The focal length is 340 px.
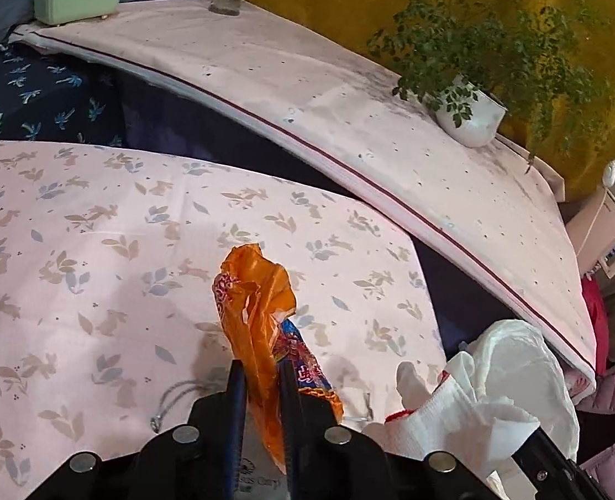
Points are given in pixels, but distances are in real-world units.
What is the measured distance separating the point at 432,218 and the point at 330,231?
147 mm

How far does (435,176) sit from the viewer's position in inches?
20.45

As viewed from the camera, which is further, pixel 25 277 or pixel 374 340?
pixel 374 340

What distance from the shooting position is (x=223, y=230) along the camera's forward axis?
1.050 feet

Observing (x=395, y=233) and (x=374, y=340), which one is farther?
(x=395, y=233)

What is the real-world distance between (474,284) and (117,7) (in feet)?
3.318

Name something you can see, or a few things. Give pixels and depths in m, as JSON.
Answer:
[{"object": "grey drawstring pouch", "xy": [261, 480], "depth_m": 0.186}, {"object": "orange snack wrapper", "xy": [256, 309], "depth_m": 0.114}]

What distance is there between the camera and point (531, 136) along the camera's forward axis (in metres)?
0.800

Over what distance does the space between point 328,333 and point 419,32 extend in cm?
62.7

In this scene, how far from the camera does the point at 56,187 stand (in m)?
0.276

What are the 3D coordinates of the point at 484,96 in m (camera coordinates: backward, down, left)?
(-0.613, -0.336, -0.391)

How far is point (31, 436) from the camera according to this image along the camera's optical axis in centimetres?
14.2

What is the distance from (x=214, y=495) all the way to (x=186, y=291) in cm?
22.0

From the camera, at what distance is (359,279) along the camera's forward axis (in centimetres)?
34.7

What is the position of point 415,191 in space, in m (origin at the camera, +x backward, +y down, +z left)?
(-0.435, -0.079, -0.145)

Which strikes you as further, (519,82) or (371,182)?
(519,82)

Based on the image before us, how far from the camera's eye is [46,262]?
22.2 cm

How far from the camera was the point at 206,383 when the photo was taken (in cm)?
22.2
